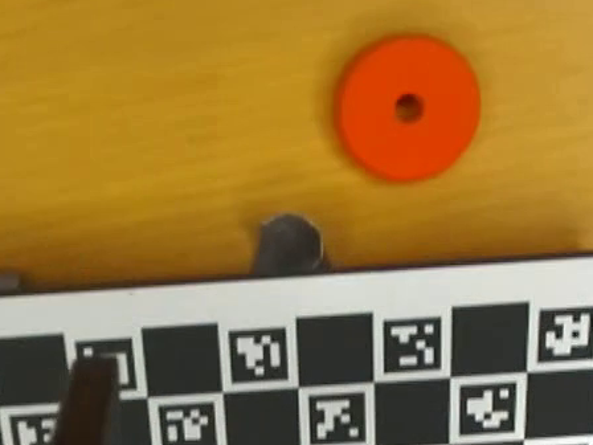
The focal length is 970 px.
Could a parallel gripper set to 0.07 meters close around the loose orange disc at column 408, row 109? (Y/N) Y
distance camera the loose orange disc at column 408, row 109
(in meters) 0.252 meters
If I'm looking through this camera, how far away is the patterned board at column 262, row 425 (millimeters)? 261 millimeters
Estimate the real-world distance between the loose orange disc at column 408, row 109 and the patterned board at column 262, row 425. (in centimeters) 9.2 centimeters
